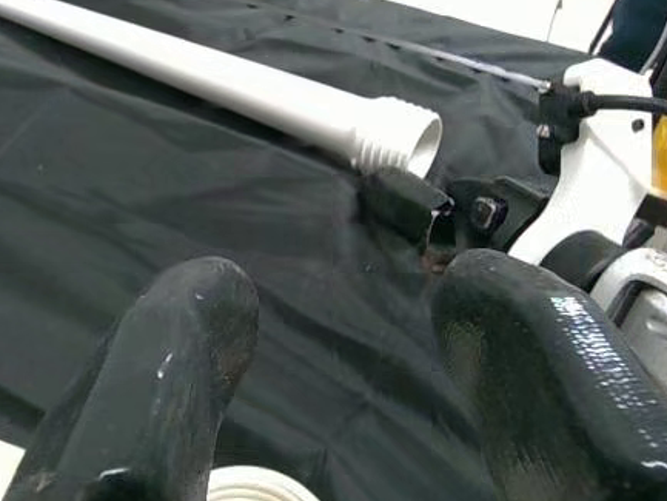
**Find the distance between point (17,211) and point (67,137). Answer in inches. Digits only.**
2.9

**Find the distance between point (219,159) and point (367,127). Answer in inches. Digits only.**
3.4

**Find the distance between point (564,105) and point (379,304). Answer in inches. Digits only.**
4.4

